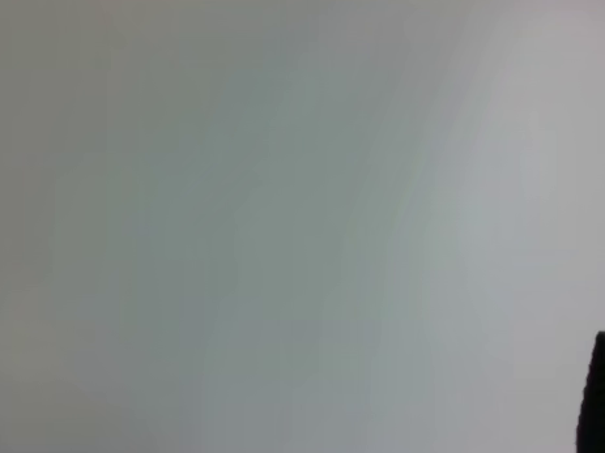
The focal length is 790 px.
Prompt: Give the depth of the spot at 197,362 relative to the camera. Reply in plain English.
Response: Close to 0.35 m.

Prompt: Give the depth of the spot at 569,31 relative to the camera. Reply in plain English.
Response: Close to 0.51 m.

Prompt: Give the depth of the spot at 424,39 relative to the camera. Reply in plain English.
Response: Close to 0.49 m.

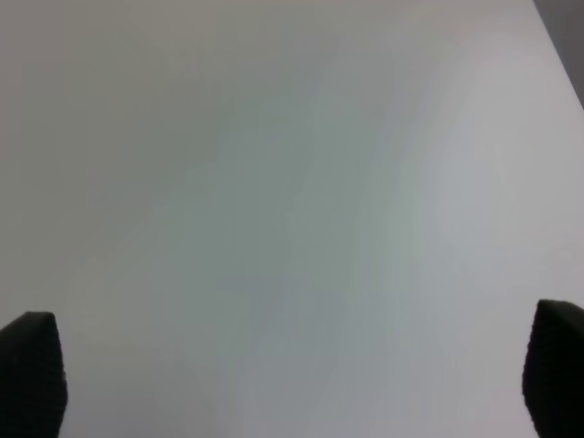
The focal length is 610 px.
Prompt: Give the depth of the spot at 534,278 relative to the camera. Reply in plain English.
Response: Close to 0.38 m.

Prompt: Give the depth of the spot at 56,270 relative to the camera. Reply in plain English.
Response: Close to 0.36 m.

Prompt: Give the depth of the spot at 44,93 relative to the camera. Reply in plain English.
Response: Close to 0.43 m.

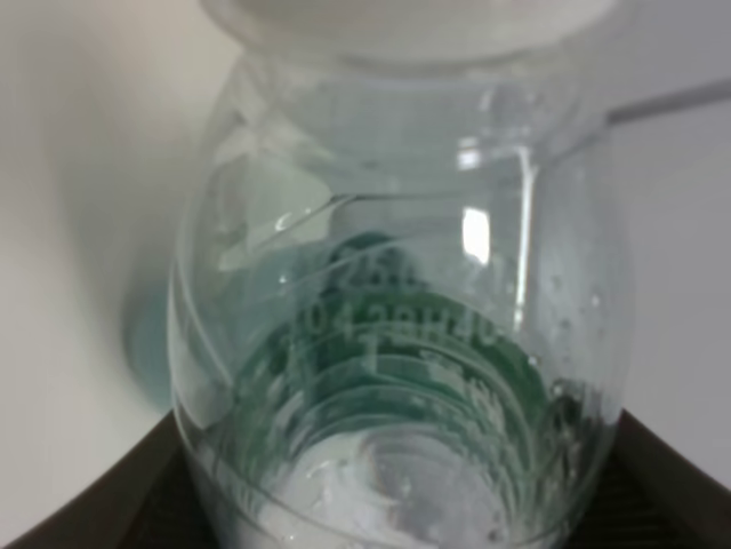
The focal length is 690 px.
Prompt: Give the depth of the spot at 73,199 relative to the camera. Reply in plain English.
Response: Close to 0.25 m.

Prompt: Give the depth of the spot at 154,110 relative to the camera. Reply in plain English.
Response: Close to 0.28 m.

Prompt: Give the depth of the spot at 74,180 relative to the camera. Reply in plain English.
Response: Close to 0.25 m.

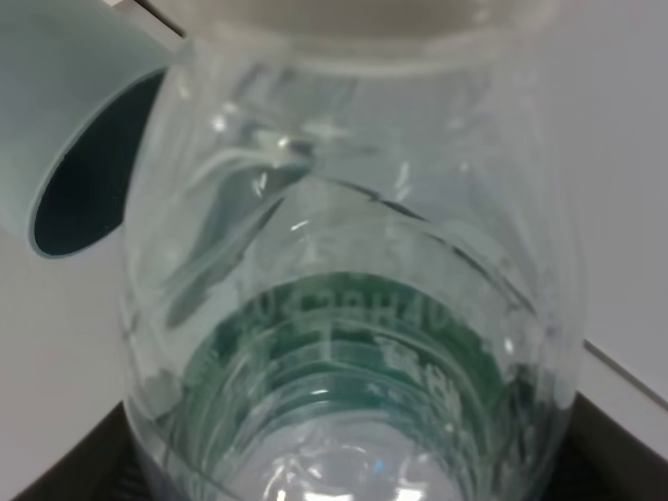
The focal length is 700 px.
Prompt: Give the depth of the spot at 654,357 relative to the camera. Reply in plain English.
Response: Close to 0.36 m.

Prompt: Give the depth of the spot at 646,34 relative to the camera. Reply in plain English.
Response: Close to 0.32 m.

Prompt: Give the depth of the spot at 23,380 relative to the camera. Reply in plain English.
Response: Close to 0.39 m.

